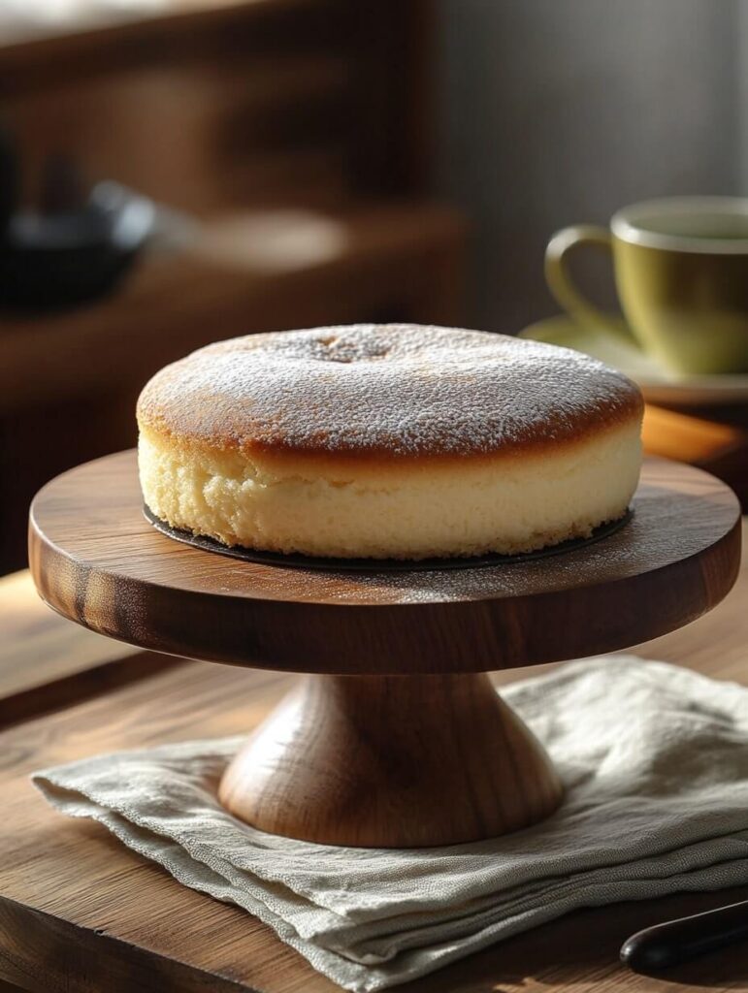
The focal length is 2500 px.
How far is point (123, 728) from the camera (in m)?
1.089
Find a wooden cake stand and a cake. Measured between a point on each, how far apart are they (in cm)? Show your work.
Wooden cake stand: at (382, 651), depth ~ 84.7 cm
Cake: at (387, 443), depth ~ 87.9 cm
Offset across the image ~ 7.1 cm
Depth offset = 87.9 - 84.7 = 3.2 cm
Total distance = sqrt(offset across the image**2 + depth offset**2) = sqrt(7.1**2 + 3.2**2) = 7.8 cm
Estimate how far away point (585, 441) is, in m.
0.906
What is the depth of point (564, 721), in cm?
107.2
